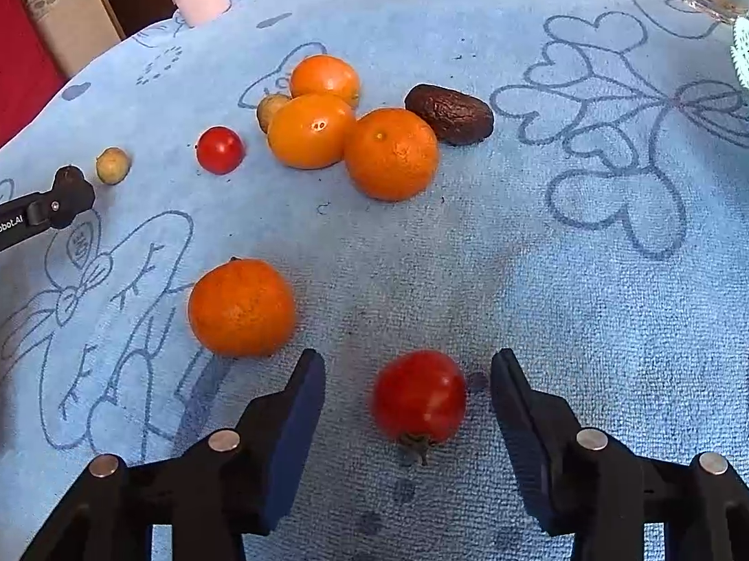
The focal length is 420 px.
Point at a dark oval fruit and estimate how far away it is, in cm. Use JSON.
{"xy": [449, 113], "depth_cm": 17.2}
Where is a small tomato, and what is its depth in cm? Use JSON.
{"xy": [218, 149], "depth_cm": 20.9}
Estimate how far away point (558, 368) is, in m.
0.125
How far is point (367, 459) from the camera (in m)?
0.117
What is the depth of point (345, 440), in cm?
12.3
